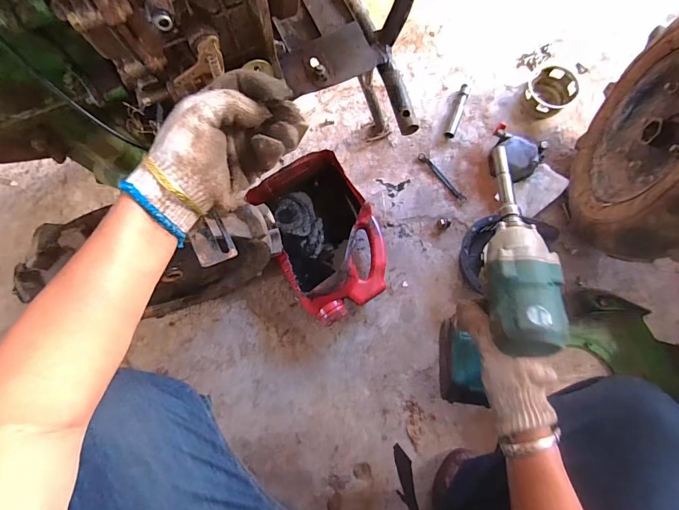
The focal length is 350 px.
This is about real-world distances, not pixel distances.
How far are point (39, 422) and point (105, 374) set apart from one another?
50 mm

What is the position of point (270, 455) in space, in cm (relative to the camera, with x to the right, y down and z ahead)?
(-12.6, 36.7, 64.5)

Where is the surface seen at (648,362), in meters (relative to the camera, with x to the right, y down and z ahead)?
(0.549, 0.191, 0.626)

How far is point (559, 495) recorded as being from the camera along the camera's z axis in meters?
0.305

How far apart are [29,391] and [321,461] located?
0.529m

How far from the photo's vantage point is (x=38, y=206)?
764 millimetres

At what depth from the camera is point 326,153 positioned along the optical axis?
685 mm

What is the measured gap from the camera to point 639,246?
51.1cm

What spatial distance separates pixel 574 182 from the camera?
0.685 metres

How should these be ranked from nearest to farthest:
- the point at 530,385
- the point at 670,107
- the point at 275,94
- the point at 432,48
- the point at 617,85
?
the point at 275,94 → the point at 530,385 → the point at 670,107 → the point at 617,85 → the point at 432,48

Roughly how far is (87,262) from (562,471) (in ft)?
1.427

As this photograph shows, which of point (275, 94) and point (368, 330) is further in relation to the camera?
point (368, 330)

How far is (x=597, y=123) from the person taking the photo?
68.1cm

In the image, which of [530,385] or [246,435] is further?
[246,435]

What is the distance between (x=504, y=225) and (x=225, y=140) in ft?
0.907

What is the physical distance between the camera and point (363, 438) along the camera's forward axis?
65.1 centimetres

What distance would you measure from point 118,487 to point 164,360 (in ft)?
1.260

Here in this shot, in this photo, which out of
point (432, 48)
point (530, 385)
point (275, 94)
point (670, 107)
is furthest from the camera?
point (432, 48)

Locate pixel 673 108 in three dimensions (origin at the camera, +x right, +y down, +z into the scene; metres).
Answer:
(0.526, -0.230, 0.555)

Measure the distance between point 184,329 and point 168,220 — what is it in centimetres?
48.2

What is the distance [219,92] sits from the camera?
0.272m

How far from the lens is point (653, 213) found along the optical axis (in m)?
0.478

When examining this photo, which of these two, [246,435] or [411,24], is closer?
[246,435]
